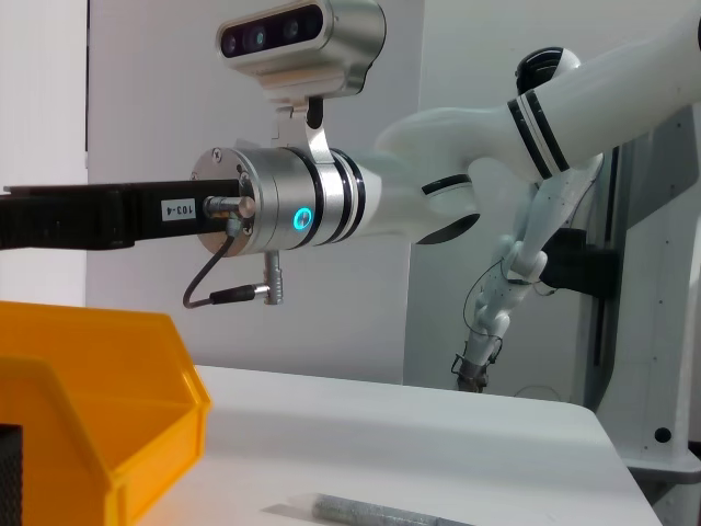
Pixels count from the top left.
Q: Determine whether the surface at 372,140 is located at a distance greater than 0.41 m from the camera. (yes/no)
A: yes
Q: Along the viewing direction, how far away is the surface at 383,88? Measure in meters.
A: 0.770 m
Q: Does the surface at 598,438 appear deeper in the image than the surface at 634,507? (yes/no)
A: yes
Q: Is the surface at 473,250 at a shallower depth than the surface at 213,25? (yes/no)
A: no
